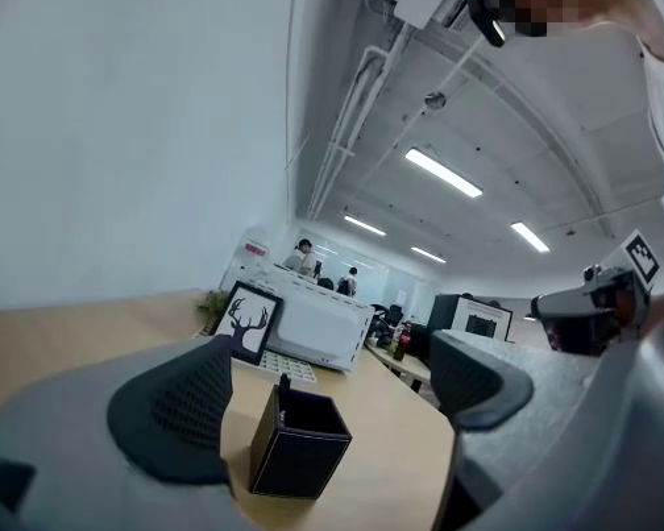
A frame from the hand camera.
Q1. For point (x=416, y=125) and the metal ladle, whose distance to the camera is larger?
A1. This photo doesn't show any metal ladle.

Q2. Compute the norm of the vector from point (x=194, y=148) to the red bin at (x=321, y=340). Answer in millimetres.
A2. I can't answer that: there isn't a red bin in the photo.

